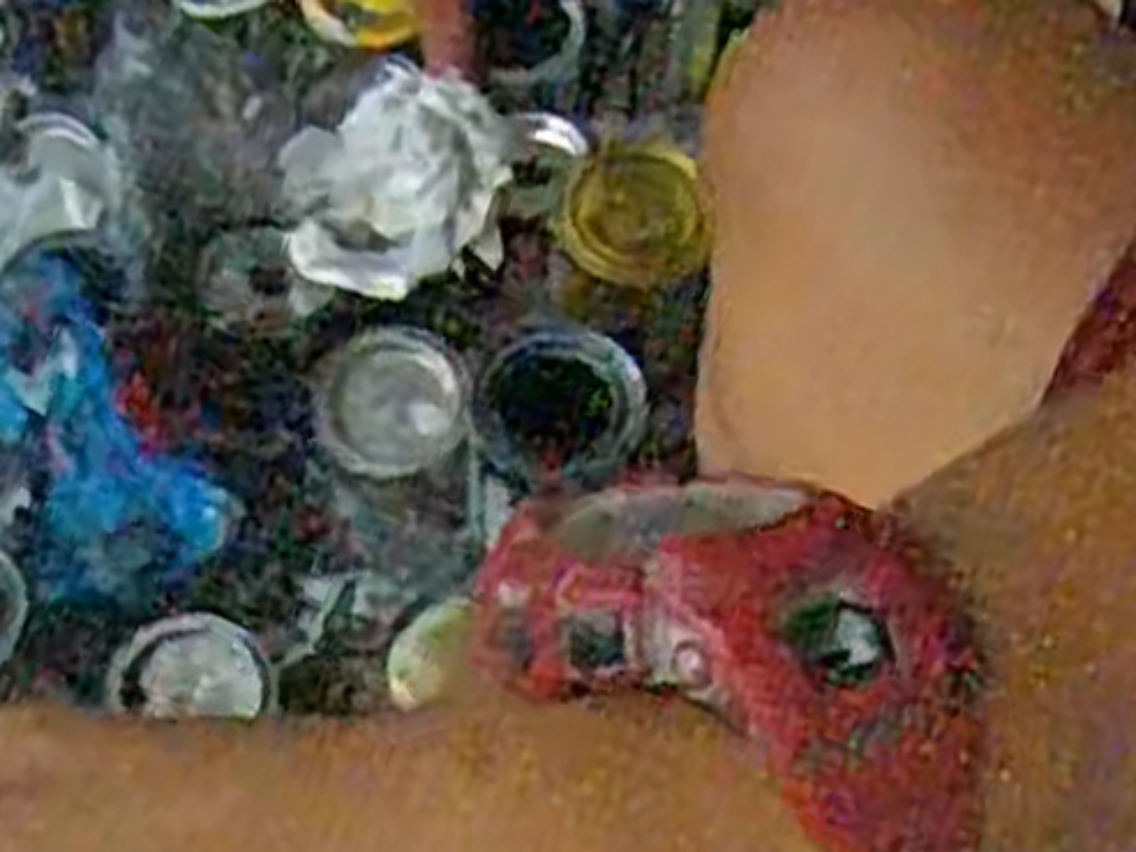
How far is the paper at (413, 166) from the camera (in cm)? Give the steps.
Edge pixels: (278, 154), (519, 153)
Actual span ≈ 11.5 cm
Span in the image = √((519 − 278)² + (154 − 153)²) = 241 px
Focal length ≈ 1850 px
Distance = focal length × actual span ÷ span in the image = 1850 × 11.5 ÷ 241 = 88.3 cm
